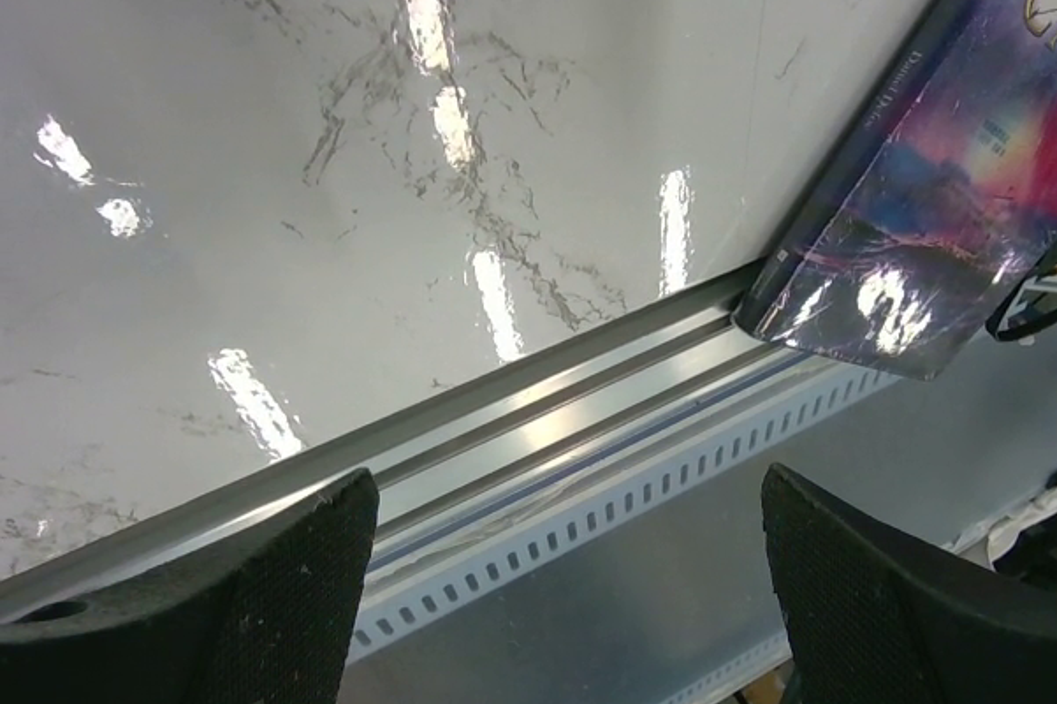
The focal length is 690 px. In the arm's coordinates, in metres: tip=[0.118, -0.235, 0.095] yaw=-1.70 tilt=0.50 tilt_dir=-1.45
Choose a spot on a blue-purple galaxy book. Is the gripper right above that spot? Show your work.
Blue-purple galaxy book: at (991, 132)
Spot straight below the gripper: (425, 272)
Offset right in the picture: about 0.215 m
Offset up in the picture: about 0.010 m
Picture right, in the arm's axes = (cos(yaw), sin(yaw)) = (cos(-1.70), sin(-1.70)) = (-0.129, -0.992)
Picture up, in the arm's axes = (-sin(yaw), cos(yaw)) = (0.992, -0.129)
Move = offset right * picture right + offset up * picture up = 0.215 * (-0.129, -0.992) + 0.010 * (0.992, -0.129) = (-0.018, -0.215) m
Goal = tip + move = (0.118, -0.235) + (-0.018, -0.215) = (0.100, -0.450) m
Length of the move = sqrt((-0.018)^2 + (-0.215)^2) = 0.216 m
Lined up (within 0.02 m)? 0.216 >= 0.02, so no
